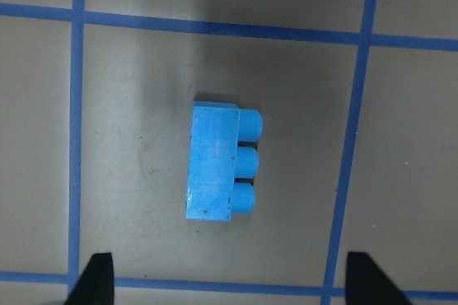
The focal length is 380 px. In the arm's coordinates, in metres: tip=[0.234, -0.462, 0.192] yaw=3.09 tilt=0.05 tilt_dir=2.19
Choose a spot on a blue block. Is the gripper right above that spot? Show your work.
Blue block: at (221, 171)
Where the gripper would land: (212, 164)
Gap right in the image ≈ 0.007 m
Gap up in the image ≈ -0.006 m
Image right, in the arm's axes = (cos(yaw), sin(yaw)) = (cos(3.09), sin(3.09)) = (-0.999, 0.052)
Image up, in the arm's axes = (-sin(yaw), cos(yaw)) = (-0.052, -0.999)
Move = gap right × image right + gap up × image up = 0.007 × (-0.999, 0.052) + (-0.006) × (-0.052, -0.999) = (-0.007, 0.006) m
Target = tip + move = (0.234, -0.462) + (-0.007, 0.006) = (0.227, -0.456) m
Length of the move = √((-0.007)² + 0.006²) = 0.009 m
Lined up (within 0.02 m)? 0.009 < 0.02, so yes
